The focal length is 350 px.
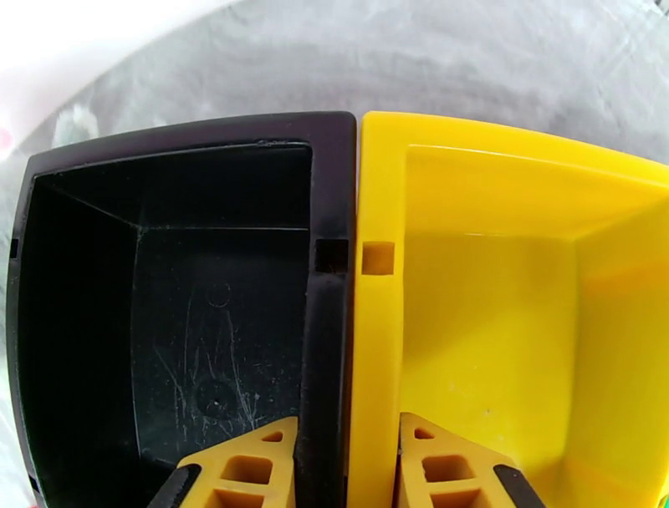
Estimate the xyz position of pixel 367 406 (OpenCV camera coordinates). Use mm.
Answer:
(5, 29, 64)

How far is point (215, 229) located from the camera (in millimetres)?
159

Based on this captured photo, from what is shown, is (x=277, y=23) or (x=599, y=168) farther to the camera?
(x=277, y=23)

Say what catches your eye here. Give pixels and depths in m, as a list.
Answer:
- yellow bin (493,317): 0.140 m
- black bin (167,293): 0.157 m

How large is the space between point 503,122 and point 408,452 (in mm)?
169

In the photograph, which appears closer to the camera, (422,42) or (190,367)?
(190,367)

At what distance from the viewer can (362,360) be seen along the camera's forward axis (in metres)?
0.065

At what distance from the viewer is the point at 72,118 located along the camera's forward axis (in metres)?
0.149

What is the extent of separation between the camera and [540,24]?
6.91 inches

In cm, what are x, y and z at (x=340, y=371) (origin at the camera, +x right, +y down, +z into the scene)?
(0.0, 2.3, 6.7)

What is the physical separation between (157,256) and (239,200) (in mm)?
71

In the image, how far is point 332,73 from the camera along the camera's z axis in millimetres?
180

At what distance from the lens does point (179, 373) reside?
0.150 m

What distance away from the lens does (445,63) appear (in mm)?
175

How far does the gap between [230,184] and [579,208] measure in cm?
12.2

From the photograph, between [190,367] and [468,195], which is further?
[190,367]

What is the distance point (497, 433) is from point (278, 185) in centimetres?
13.8

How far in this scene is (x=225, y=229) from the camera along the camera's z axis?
0.519 feet
